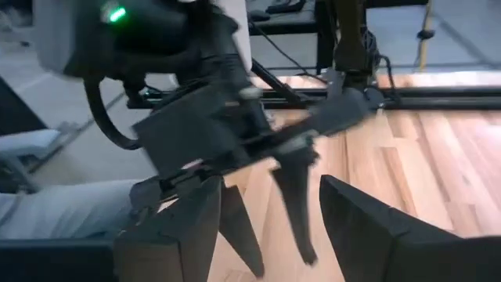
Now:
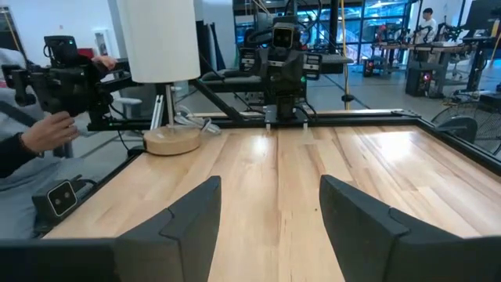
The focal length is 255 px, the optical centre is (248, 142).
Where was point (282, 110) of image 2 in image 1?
[351, 87]
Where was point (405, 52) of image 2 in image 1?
out of view
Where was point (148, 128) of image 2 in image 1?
hidden
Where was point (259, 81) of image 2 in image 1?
[313, 22]
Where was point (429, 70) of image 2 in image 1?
out of view
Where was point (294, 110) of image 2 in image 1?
[366, 89]
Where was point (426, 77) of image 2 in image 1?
out of view
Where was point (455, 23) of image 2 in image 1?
out of view
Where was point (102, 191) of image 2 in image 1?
hidden
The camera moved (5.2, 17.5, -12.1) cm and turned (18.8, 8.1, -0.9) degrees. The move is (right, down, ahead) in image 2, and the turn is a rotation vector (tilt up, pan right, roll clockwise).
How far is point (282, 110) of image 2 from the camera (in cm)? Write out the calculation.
Same point in image 1: (351, 87)
Lens distortion: small
Without the rotation = (351, 87) rotated by (-18.8, -8.1, 0.9) degrees = (310, 174)
Parallax in y = 174 - 110 = 64 px
Pixels from centre = 174 - 142 = 32 px
Depth = (focal length * move down - pixels from centre * move ahead) / parallax = (255 * 17.5 - 32 * (-12.1)) / 64 = (4462.5 - (-387.2)) / 64 = 4849.7 / 64 = 75.8 cm
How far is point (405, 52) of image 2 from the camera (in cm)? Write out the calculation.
Same point in image 1: out of view, so can't triangulate
Depth by eye ~ 485.5 cm
